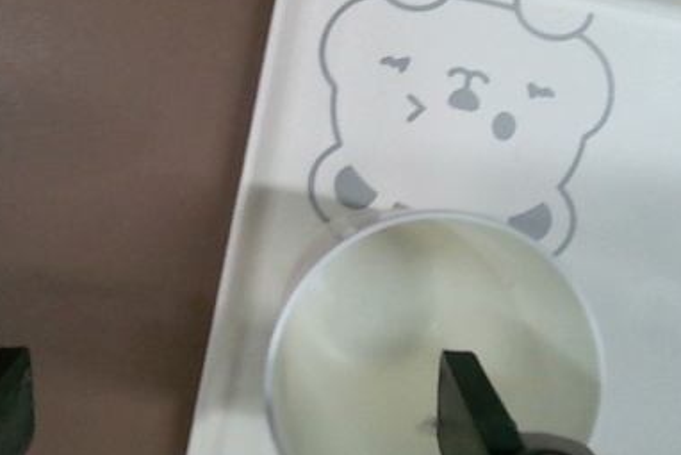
The horizontal and vertical correction to target the white cup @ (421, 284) is 5.8 cm right and 0.4 cm up.
In the gripper frame, the vertical correction needed to align with the tray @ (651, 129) is 5.4 cm up.
Moving straight along its axis, the tool tip reaches the level of the tray after 8.4 cm.
To grasp the tray, the jaws have to slide right.
The gripper's remaining advance to be level with the white cup is 6.8 cm.
